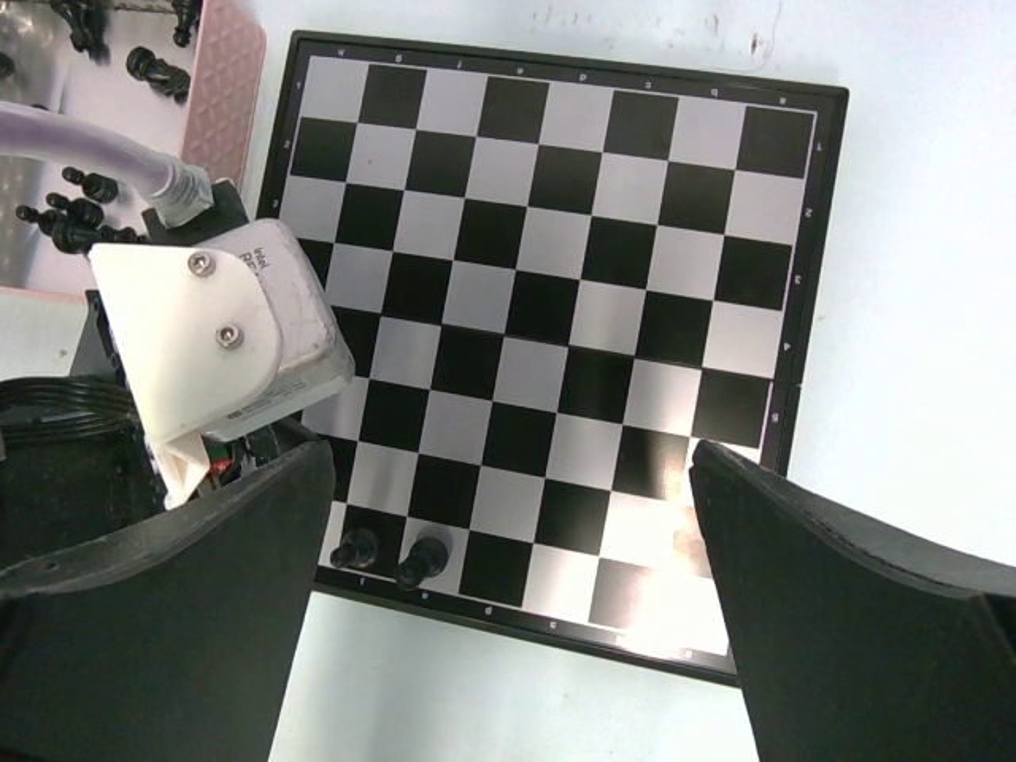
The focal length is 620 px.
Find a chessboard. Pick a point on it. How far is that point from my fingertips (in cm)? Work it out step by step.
Where the fingertips would meet: pixel (510, 455), depth ≈ 14.9 cm
Chessboard: pixel (562, 250), depth ≈ 30.0 cm
Ahead = object depth − fingertip depth = 30.0 − 14.9 = 15.1 cm
Right of the fingertips ≈ 2.4 cm
Down from the fingertips ≈ -8.2 cm
Total distance = √(ahead² + right² + down²) = √(15.1² + 2.4² + (-8.2)²) = 17.3 cm
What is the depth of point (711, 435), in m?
0.288
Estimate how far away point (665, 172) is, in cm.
29.5
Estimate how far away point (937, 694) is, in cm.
6.4
